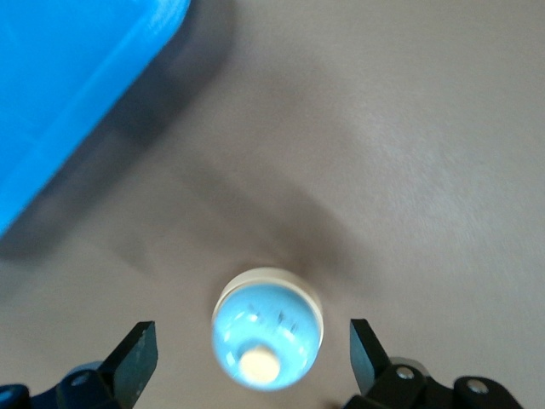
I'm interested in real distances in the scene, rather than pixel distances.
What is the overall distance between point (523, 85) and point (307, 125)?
0.341 feet

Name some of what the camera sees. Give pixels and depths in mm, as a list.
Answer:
- bell (268, 337): 160 mm

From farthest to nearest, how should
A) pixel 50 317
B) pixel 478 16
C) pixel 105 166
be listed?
pixel 50 317
pixel 105 166
pixel 478 16

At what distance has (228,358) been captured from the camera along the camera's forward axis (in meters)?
0.167

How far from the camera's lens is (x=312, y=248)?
0.615ft

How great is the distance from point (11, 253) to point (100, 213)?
70 millimetres

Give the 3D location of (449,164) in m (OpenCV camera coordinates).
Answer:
(0.090, -0.021, 0.168)

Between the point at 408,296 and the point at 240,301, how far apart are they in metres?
0.096

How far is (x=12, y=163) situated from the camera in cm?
18.9

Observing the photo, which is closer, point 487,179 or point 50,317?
point 487,179

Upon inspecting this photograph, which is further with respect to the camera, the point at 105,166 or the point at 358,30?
the point at 105,166

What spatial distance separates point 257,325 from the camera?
6.38 inches

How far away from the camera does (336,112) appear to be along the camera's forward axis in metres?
0.167

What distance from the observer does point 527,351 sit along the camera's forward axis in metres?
0.190

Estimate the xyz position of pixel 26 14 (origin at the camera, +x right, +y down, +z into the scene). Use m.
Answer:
(-0.126, -0.097, 0.167)

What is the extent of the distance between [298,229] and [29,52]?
0.171m

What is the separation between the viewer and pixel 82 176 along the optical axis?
0.190 m

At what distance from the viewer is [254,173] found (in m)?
0.180
